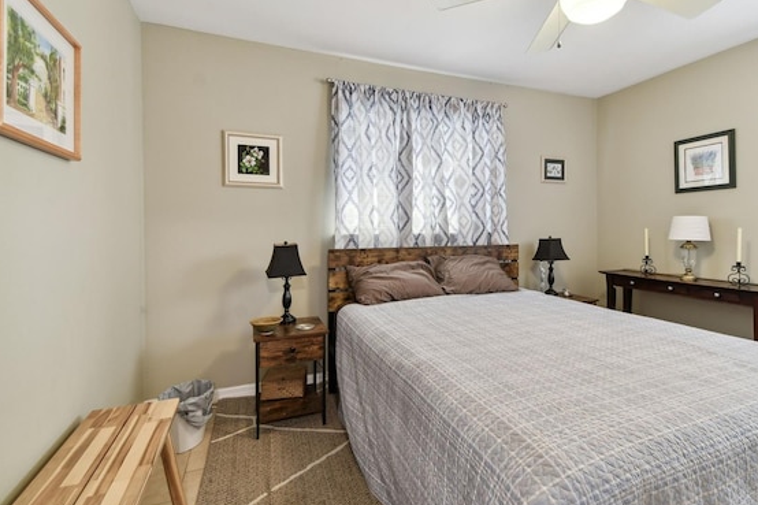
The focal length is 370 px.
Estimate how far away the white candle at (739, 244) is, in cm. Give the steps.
Opposite edges: (740, 227), (739, 262)
Actual size ≈ 26.3 cm
Size in the image = √((740 − 739)² + (262 − 227)²) = 35 px
Distance = focal length × actual size / size in the image = 370 × 26.3 / 35 = 278.0 cm
